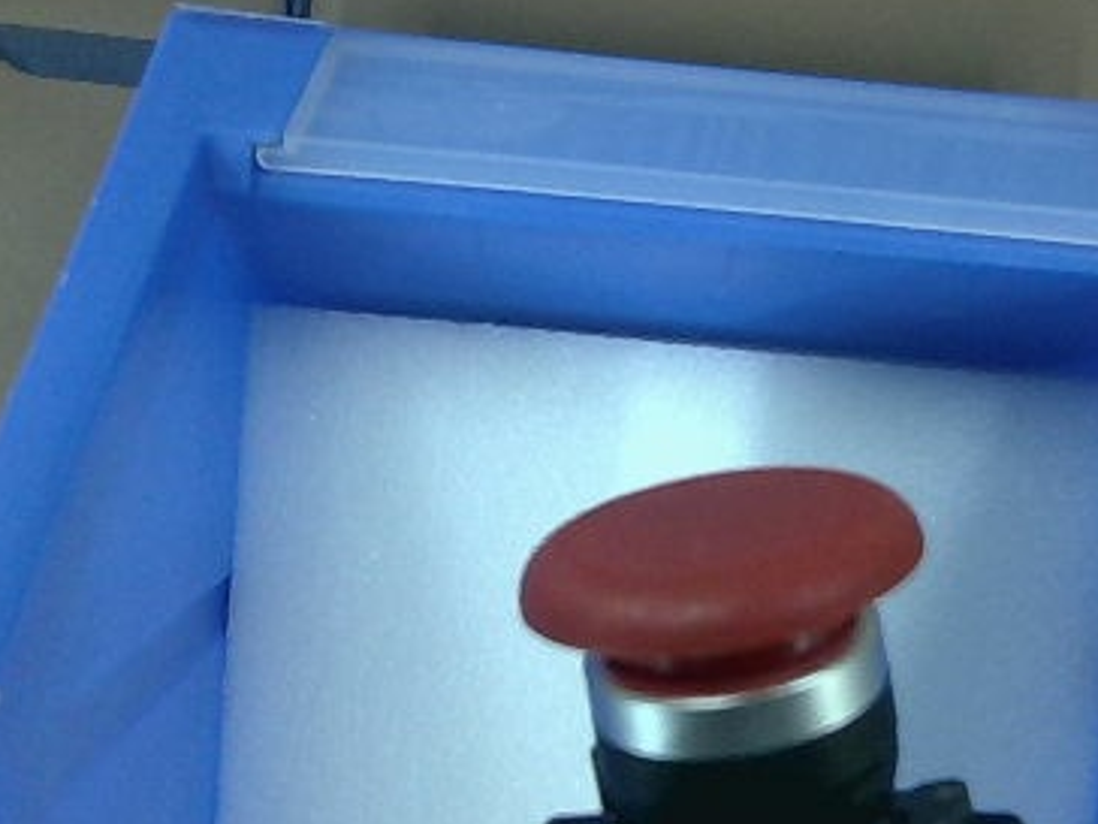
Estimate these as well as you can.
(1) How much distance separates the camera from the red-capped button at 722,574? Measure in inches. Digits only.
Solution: 5.5
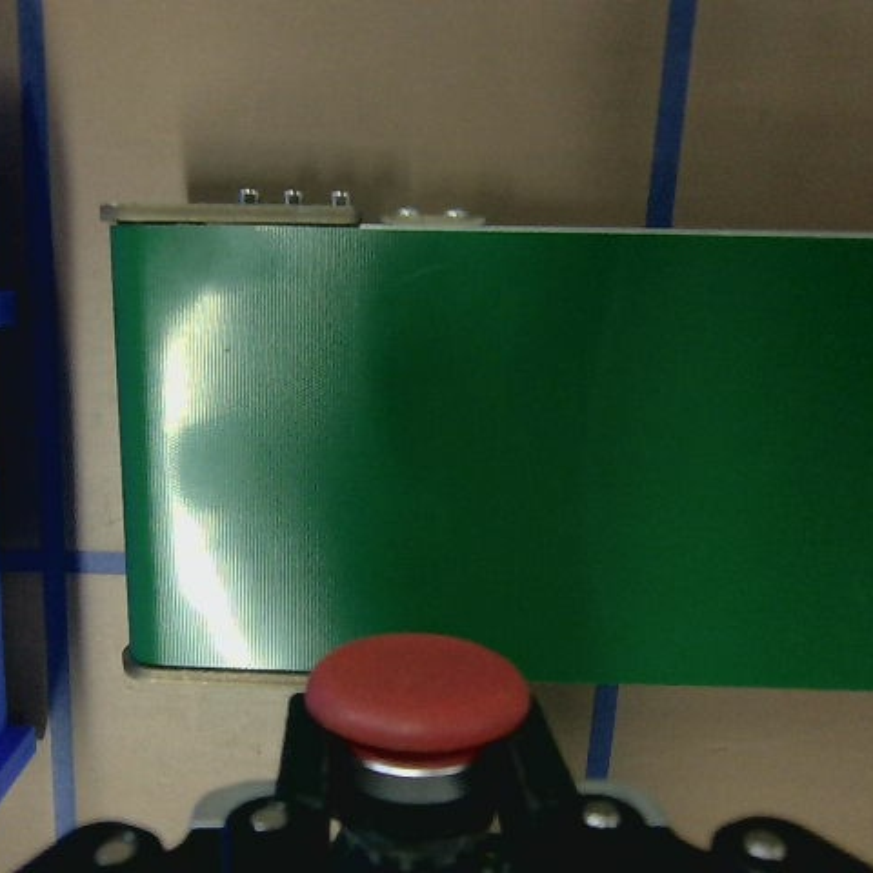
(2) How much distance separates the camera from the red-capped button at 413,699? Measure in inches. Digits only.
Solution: 5.3
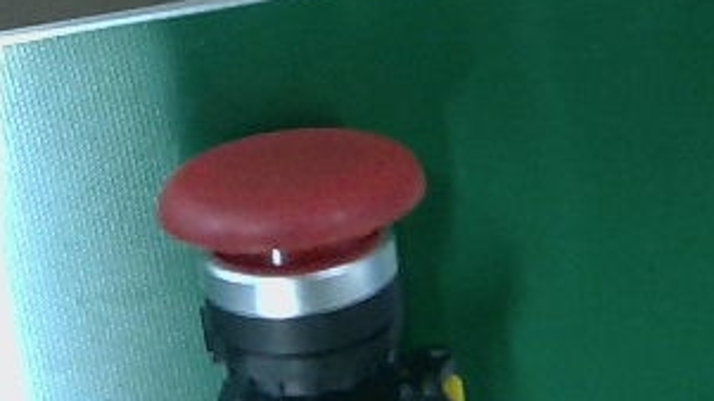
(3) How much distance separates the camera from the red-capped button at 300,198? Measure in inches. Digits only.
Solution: 6.3
